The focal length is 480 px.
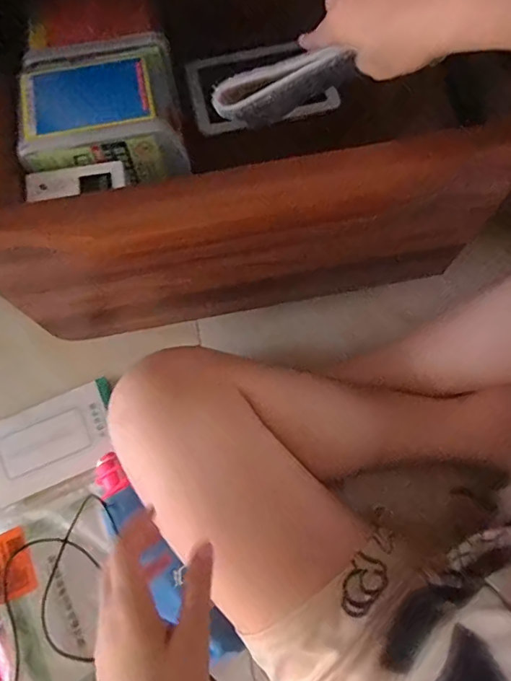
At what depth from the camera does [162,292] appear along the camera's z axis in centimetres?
49.3

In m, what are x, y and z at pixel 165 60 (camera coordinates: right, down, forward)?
(-0.094, -0.293, 0.505)

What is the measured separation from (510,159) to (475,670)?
0.385 m

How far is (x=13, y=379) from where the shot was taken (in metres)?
0.648

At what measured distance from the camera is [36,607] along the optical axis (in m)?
0.517

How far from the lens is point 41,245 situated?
14.22 inches

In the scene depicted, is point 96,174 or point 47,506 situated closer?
point 96,174

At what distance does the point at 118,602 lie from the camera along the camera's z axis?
0.284 m

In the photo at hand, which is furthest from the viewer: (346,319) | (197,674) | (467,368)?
(346,319)

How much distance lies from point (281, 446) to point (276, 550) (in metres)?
0.087

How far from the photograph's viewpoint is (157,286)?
0.478 metres

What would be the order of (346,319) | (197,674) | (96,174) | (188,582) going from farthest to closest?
(346,319) → (96,174) → (188,582) → (197,674)

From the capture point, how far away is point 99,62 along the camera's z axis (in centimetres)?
48.0

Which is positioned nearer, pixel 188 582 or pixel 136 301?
pixel 188 582

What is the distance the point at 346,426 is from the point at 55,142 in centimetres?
39.8

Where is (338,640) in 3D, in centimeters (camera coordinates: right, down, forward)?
(6.9, 25.0, 40.1)

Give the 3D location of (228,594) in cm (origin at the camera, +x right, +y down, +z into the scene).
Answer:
(-2.4, 22.2, 42.1)

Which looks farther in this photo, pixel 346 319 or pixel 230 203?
pixel 346 319

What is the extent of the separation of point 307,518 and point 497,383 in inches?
10.37

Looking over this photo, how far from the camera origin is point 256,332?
0.639m

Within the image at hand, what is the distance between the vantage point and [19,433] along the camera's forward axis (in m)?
0.574

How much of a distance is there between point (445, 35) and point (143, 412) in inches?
13.91

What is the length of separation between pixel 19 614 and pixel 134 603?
0.322 m
